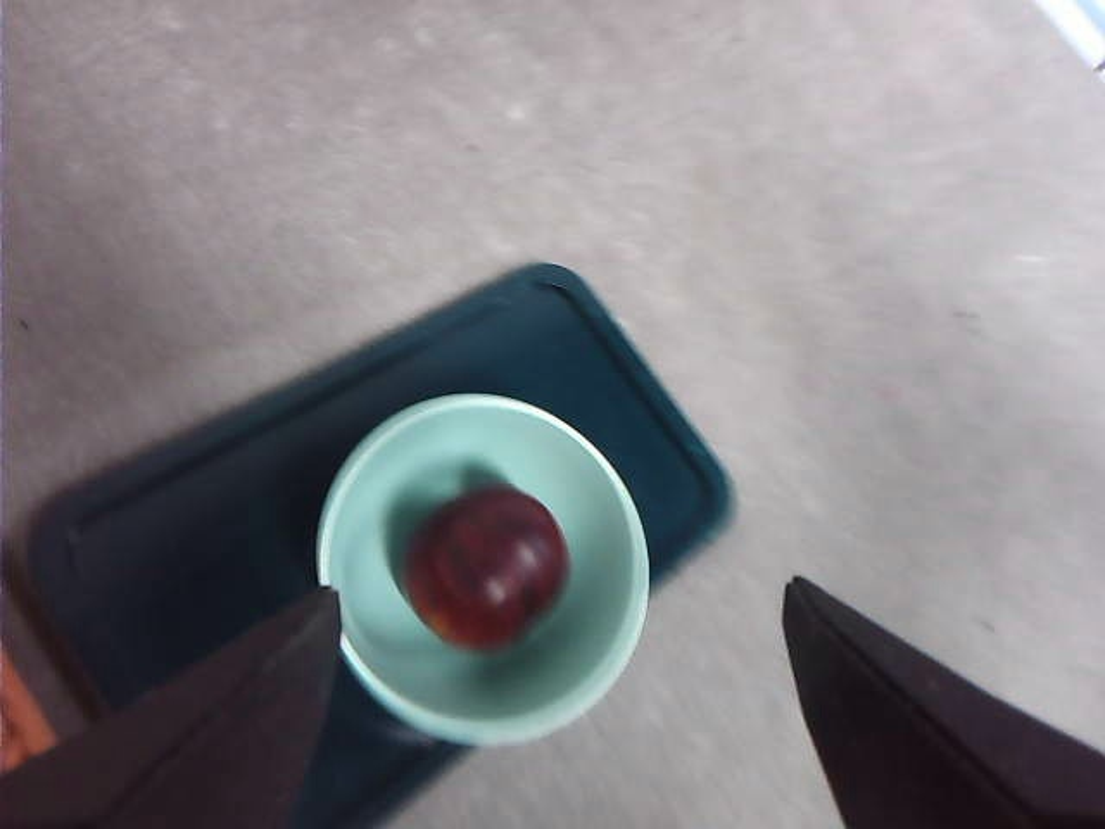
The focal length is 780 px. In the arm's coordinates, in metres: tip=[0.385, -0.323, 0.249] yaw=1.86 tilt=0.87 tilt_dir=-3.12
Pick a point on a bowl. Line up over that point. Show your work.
Bowl: pixel (384, 626)
Where the gripper would land: (421, 718)
Gap right in the picture: about -0.013 m
Gap up in the picture: about 0.038 m
Picture right, in the arm's axes = (cos(yaw), sin(yaw)) = (cos(1.86), sin(1.86)) = (-0.285, 0.958)
Picture up, in the arm's axes = (-sin(yaw), cos(yaw)) = (-0.958, -0.285)
Move = gap right * picture right + gap up * picture up = -0.013 * (-0.285, 0.958) + 0.038 * (-0.958, -0.285) = (-0.033, -0.023) m
Target = tip + move = (0.385, -0.323) + (-0.033, -0.023) = (0.352, -0.346) m
Distance to move = sqrt((-0.033)^2 + (-0.023)^2) = 0.040 m
Lined up before the move (within 0.02 m)? 0.040 >= 0.02, so no
